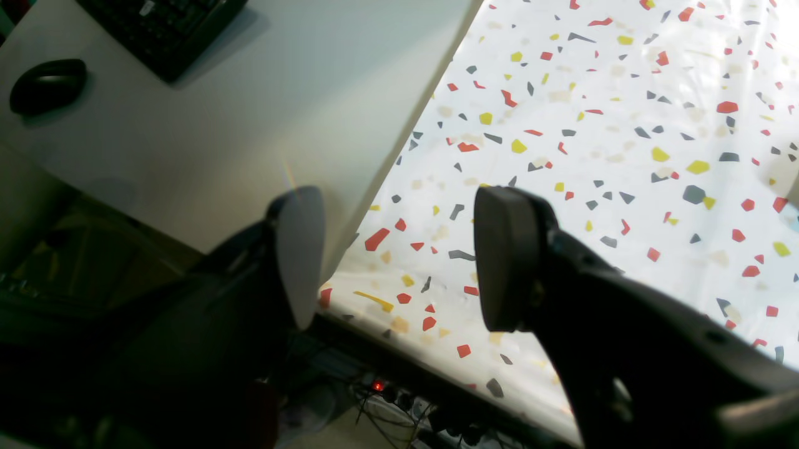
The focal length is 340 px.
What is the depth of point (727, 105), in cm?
25.6
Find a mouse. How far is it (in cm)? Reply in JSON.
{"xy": [47, 85], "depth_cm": 37.3}
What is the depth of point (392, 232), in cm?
25.6
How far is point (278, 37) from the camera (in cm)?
36.9
